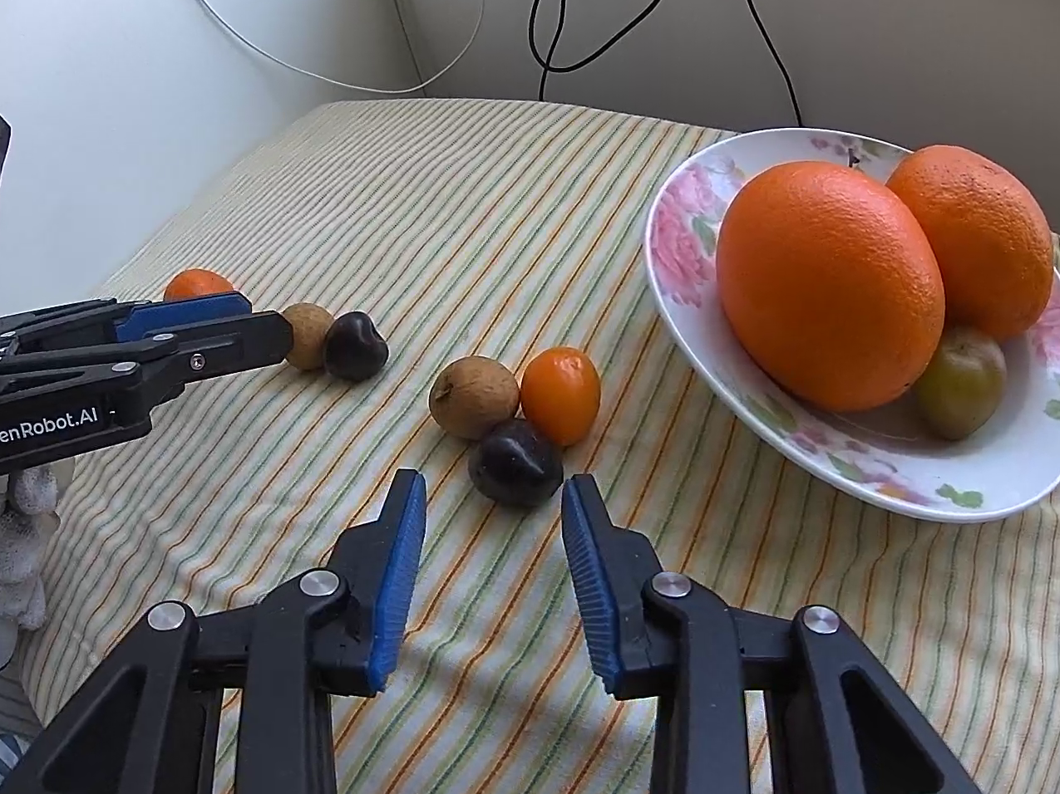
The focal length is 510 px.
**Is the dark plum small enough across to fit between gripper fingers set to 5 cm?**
Yep.

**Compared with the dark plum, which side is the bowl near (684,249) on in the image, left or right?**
Right.

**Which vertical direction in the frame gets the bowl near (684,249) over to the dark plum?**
Down.

